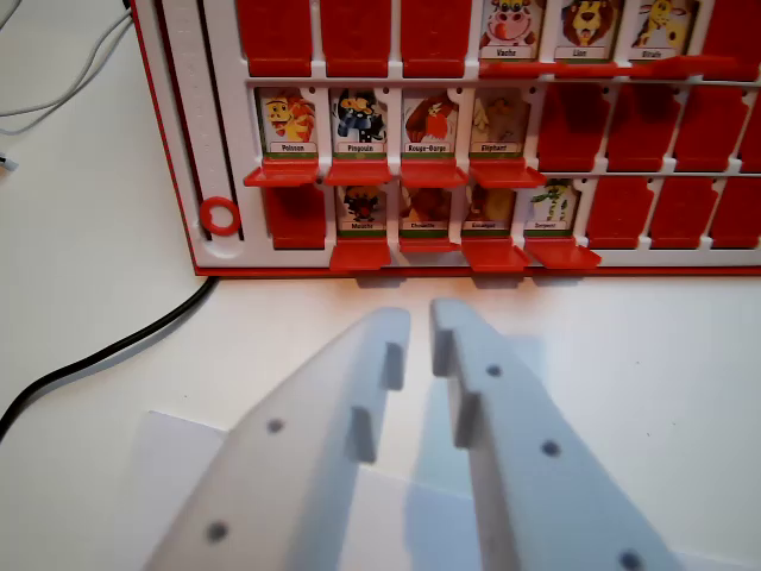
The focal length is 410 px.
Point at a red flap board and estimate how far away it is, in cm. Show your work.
Position in the image: (687, 196)
Edges: (670, 248), (694, 177)
Apparent size = √((694 − 670)² + (248 − 177)²) = 75 px
True size ≈ 3.5 cm
Distance = focal length × true size ÷ apparent size = 410 × 3.5 ÷ 75 = 19.1 cm
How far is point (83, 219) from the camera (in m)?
0.23
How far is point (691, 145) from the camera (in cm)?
18.4
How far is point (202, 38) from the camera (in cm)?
16.3
